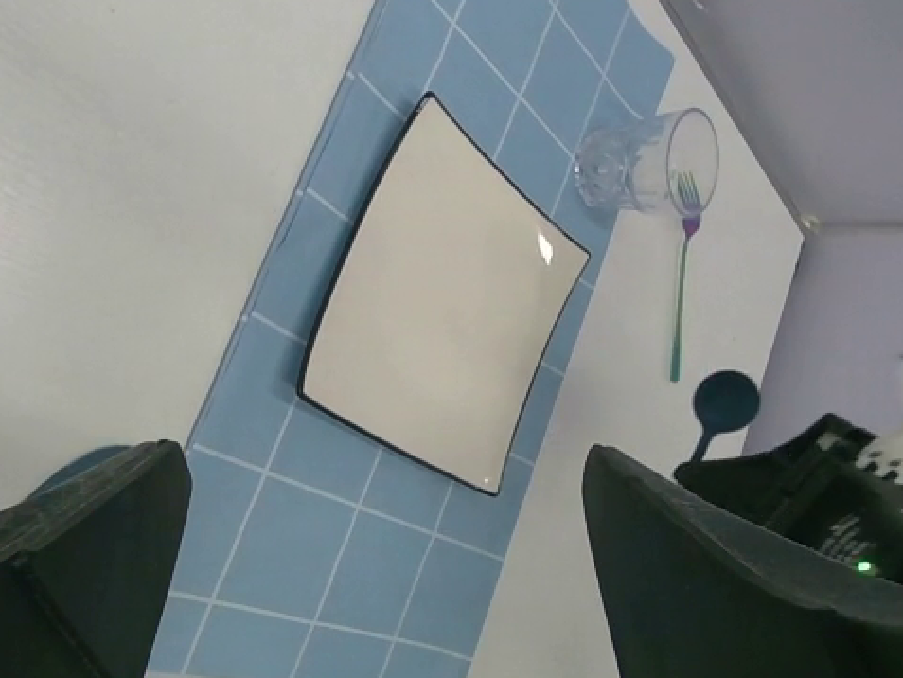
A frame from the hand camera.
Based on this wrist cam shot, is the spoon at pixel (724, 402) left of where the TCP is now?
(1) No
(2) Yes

(1)

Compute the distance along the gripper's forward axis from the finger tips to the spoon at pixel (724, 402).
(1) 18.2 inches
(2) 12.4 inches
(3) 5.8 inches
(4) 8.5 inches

(4)

